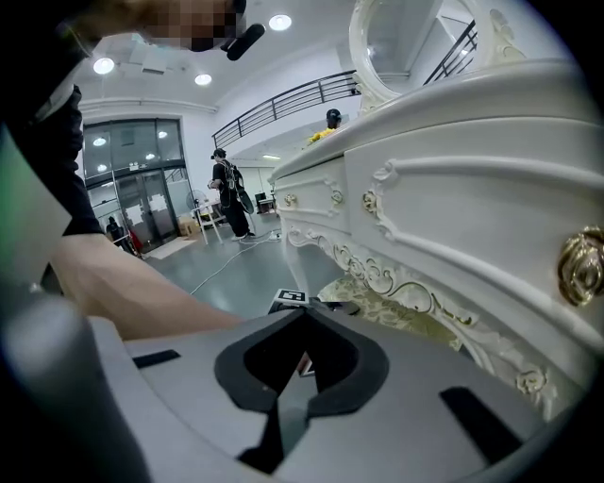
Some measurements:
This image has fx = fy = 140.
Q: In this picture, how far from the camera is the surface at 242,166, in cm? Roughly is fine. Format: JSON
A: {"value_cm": 510}
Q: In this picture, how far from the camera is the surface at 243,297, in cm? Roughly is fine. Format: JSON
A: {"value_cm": 103}
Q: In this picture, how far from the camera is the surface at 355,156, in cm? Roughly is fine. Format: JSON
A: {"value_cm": 14}
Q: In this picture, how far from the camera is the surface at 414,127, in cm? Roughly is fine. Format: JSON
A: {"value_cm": 7}
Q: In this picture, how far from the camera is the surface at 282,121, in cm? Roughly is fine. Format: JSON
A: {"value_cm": 336}
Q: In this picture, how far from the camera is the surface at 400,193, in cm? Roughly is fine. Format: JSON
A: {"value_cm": 11}
